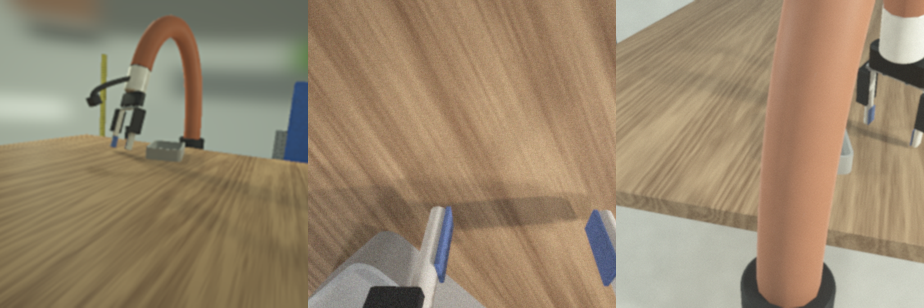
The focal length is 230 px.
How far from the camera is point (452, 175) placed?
13.3cm

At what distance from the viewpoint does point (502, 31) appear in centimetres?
10.5

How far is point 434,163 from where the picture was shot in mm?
133

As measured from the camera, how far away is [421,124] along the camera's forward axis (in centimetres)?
12.7

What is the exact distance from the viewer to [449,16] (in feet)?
0.356

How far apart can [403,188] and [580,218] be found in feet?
0.343

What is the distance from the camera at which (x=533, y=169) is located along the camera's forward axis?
0.396 ft

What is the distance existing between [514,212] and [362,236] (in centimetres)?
10.4

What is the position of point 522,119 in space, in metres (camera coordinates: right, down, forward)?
(0.030, -0.016, 0.114)

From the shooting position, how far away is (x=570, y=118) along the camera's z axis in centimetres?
10.9

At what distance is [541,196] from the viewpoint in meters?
0.124

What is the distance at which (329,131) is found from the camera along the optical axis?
0.141 m

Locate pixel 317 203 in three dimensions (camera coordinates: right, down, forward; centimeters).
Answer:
(-9.1, 3.3, 16.1)

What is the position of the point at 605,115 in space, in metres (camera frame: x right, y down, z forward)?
(0.068, -0.018, 0.104)
